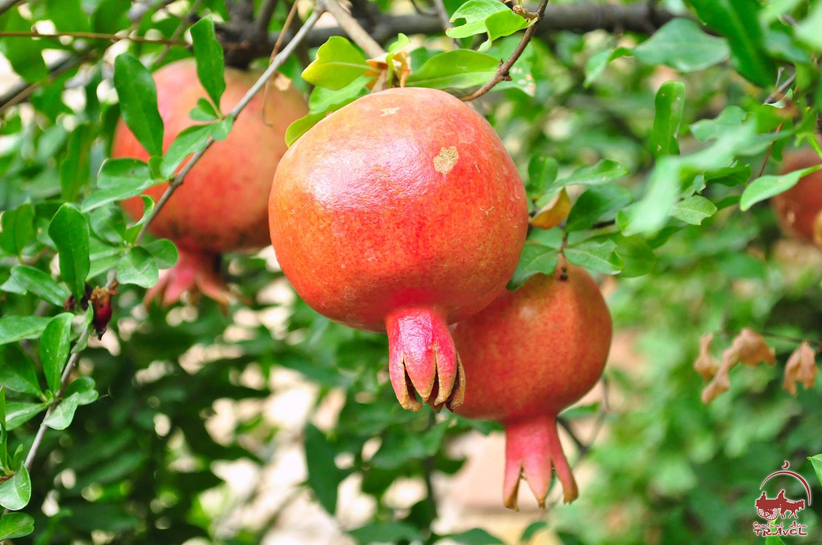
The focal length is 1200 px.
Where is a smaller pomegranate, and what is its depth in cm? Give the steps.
Location: (535, 371)
Edges: (512, 507), (558, 268)
Size in the image = √((558 - 512)² + (507 - 268)²) = 243 px
True size ≈ 10.2 cm
Depth = focal length · true size / size in the image = 1200 · 10.2 / 243 = 50.4 cm
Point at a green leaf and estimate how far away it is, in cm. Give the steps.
Location: (139, 102)
Edges: (123, 53), (155, 155)
Size in the image = √((155 - 123)² + (155 - 53)²) = 107 px
True size ≈ 4.8 cm
Depth = focal length · true size / size in the image = 1200 · 4.8 / 107 = 53.8 cm
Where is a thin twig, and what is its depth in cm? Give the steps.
Location: (232, 115)
Edges: (134, 243), (321, 5)
Size in the image = √((321 - 134)² + (243 - 5)²) = 303 px
True size ≈ 12.7 cm
Depth = focal length · true size / size in the image = 1200 · 12.7 / 303 = 50.3 cm
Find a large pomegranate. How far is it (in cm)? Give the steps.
Location: (402, 228)
Edges: (377, 93), (432, 403)
Size in the image = √((432 - 377)² + (403 - 93)²) = 315 px
True size ≈ 11.5 cm
Depth = focal length · true size / size in the image = 1200 · 11.5 / 315 = 43.8 cm
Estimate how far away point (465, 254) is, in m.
0.436
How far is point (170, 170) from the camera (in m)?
0.514
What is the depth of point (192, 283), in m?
0.599
